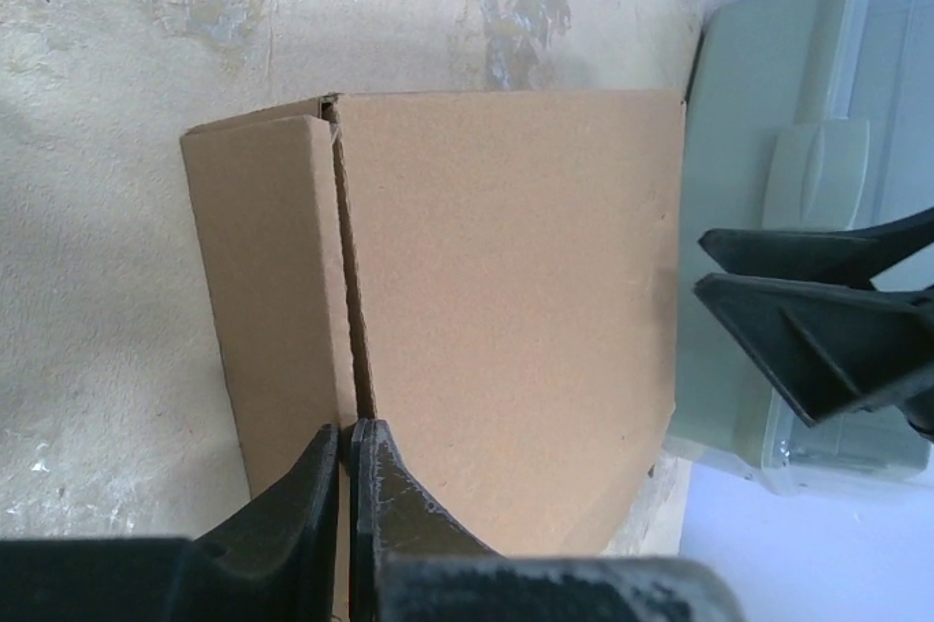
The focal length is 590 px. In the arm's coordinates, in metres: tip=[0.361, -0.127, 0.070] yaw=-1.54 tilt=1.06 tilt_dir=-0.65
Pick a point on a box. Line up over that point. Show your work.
Box: at (436, 228)
Where the gripper would land: (270, 408)
Error right in the picture ≈ 0.028 m
Error up in the picture ≈ 0.051 m
Picture right, in the arm's axes = (cos(yaw), sin(yaw)) = (cos(-1.54), sin(-1.54)) = (0.031, -1.000)
Picture up, in the arm's axes = (-sin(yaw), cos(yaw)) = (1.000, 0.031)
Move = error right × picture right + error up × picture up = 0.028 × (0.031, -1.000) + 0.051 × (1.000, 0.031) = (0.052, -0.026) m
New position = tip + move = (0.361, -0.127) + (0.052, -0.026) = (0.413, -0.153) m
Distance to move = √(0.052² + (-0.026)²) = 0.058 m
Lined up to begin with (within 0.02 m)? 0.058 ≥ 0.02, so no
